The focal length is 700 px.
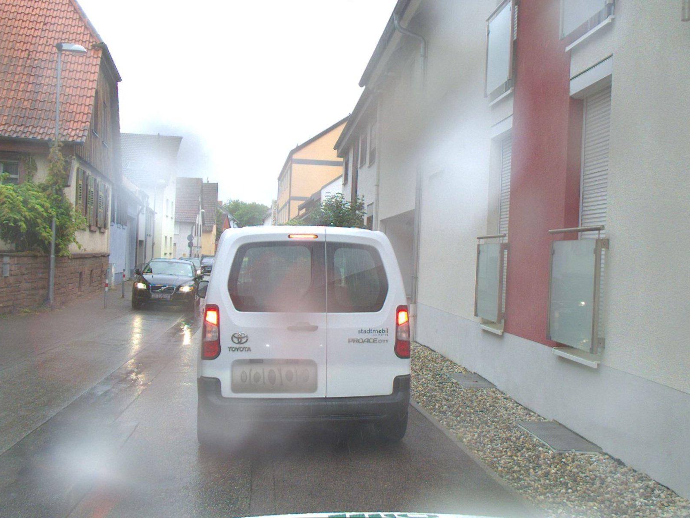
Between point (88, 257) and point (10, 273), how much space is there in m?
6.40

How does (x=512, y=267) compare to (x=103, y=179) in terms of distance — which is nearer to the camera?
(x=512, y=267)

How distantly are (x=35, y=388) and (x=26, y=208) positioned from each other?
9.34m

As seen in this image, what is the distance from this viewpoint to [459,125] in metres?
11.3

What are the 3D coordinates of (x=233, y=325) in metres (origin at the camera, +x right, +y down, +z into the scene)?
(-0.86, 0.49, 5.41)

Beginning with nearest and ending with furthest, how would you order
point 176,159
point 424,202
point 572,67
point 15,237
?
1. point 572,67
2. point 424,202
3. point 15,237
4. point 176,159

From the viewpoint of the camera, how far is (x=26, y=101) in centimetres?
1934

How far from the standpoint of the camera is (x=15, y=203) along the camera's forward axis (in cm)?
1585

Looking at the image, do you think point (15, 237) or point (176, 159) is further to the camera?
point (176, 159)

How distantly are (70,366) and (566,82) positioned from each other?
23.8ft

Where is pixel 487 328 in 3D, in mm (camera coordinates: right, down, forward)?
(1921, 888, 9359)

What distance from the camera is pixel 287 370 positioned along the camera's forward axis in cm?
540

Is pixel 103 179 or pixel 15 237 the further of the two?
pixel 103 179

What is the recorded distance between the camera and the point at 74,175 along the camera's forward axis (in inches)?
747

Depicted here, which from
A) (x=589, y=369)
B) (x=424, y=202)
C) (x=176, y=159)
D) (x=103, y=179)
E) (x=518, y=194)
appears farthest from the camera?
(x=176, y=159)

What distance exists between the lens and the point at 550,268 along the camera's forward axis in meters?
7.38

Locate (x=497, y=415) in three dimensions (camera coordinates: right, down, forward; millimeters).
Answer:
(1995, 1958, 9123)

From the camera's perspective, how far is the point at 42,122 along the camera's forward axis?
1895 centimetres

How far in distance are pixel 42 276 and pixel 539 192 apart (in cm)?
1364

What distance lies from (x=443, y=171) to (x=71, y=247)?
11528 millimetres

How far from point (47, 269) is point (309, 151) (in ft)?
124

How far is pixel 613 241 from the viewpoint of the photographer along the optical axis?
5880mm

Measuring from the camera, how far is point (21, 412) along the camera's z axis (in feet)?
22.5
